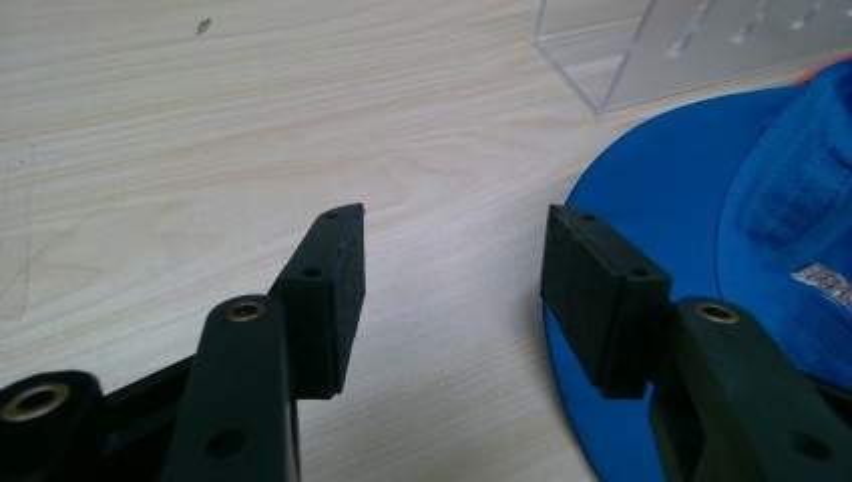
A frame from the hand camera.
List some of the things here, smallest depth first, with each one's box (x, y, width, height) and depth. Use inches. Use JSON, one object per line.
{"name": "blue cap", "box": [545, 60, 307, 422], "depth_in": 6.2}
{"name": "clear acrylic holder", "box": [537, 0, 315, 112], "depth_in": 9.4}

